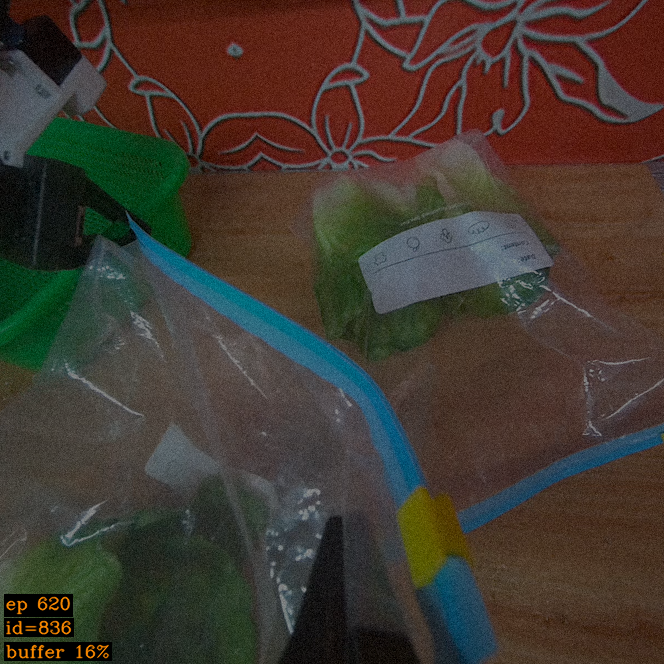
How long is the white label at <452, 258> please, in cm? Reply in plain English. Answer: I'd say 14.6 cm.
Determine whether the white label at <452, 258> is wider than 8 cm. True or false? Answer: False
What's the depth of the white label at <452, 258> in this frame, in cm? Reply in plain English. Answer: Approximately 28.6 cm.
